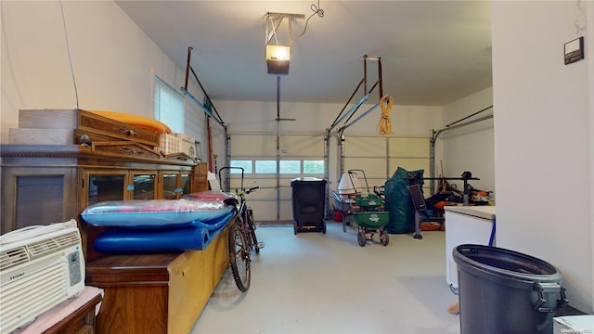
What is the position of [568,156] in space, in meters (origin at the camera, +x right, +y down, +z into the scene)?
(1.27, -0.05, 1.04)

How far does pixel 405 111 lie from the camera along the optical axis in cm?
620

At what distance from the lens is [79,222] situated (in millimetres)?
1164

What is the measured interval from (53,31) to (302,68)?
300cm

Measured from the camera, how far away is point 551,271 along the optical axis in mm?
973

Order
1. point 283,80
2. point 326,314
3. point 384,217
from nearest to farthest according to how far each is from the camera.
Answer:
point 326,314, point 384,217, point 283,80

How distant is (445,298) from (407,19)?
2990mm

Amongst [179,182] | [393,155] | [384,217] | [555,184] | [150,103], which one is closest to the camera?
[555,184]

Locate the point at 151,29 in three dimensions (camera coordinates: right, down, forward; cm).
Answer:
(-178, -169, 273)

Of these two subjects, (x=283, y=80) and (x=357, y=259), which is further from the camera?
(x=283, y=80)

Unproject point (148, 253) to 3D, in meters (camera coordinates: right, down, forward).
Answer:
(-0.91, 0.53, 1.36)

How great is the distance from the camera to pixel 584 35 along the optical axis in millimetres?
998

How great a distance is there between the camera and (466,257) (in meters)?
1.12

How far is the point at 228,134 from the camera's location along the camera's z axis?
5684 mm

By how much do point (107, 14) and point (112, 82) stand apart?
2.06 ft

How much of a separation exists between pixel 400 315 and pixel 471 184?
4.89 metres

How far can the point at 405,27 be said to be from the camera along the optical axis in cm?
275

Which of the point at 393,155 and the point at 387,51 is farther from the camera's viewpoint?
the point at 393,155

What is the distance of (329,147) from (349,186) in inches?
57.7

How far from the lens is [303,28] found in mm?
2711

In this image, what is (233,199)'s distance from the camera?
6.59 feet

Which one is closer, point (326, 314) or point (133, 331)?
point (133, 331)

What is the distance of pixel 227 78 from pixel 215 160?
2052 millimetres
